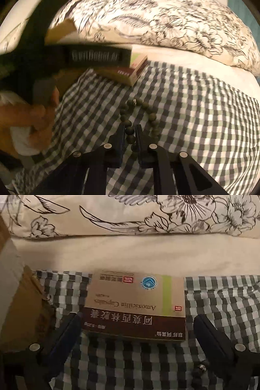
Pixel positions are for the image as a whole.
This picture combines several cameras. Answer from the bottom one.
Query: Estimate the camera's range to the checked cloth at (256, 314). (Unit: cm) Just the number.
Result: 16.5
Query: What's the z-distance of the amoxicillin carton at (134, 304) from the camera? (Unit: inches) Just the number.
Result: 6.0
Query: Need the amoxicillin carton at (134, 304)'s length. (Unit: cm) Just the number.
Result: 10.2
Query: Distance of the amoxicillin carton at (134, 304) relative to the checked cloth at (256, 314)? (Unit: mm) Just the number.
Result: 171
